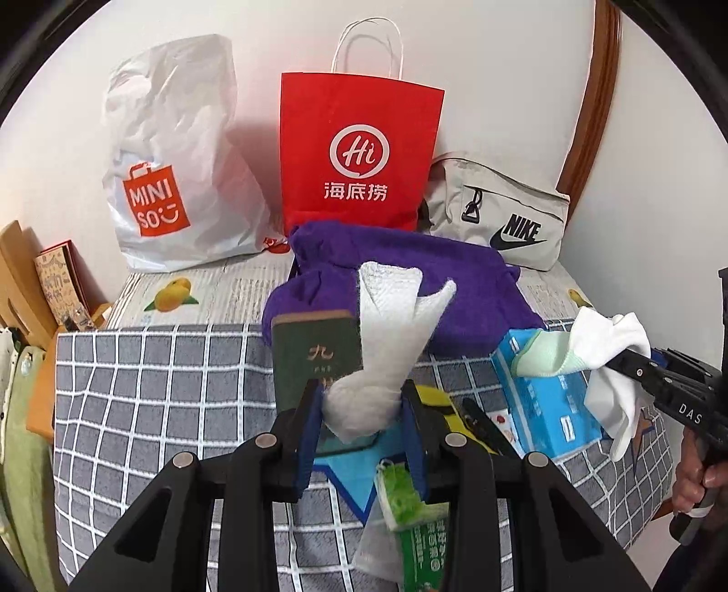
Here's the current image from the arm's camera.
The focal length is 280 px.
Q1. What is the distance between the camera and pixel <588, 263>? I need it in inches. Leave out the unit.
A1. 22.3

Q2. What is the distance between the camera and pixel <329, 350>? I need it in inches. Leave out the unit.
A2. 9.2

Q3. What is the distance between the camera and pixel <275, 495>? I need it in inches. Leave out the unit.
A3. 2.5

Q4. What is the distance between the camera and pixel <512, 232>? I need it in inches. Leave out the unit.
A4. 17.4

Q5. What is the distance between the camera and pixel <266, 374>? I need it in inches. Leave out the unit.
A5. 10.7

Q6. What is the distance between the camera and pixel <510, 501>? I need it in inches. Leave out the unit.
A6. 2.4

